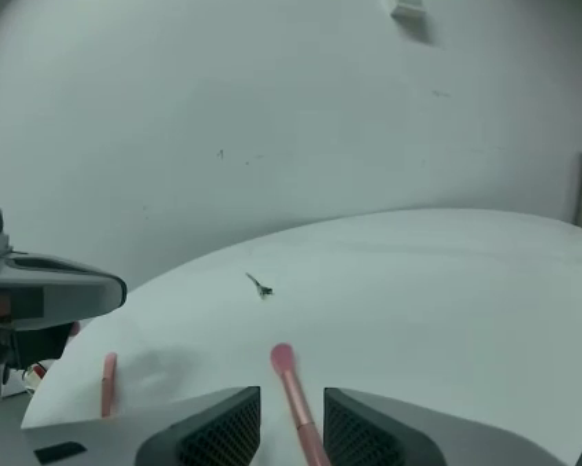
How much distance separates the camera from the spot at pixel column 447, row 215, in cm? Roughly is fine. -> 46 cm or so.
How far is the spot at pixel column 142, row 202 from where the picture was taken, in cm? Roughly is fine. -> 51 cm from the camera.
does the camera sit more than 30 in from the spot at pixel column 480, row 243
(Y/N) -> N.
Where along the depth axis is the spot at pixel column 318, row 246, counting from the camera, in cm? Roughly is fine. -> Its depth is about 37 cm.
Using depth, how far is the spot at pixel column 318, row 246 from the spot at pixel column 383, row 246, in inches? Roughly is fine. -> 4 in or so.
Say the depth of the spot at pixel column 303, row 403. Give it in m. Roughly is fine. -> The camera is 0.11 m from the spot at pixel column 303, row 403.
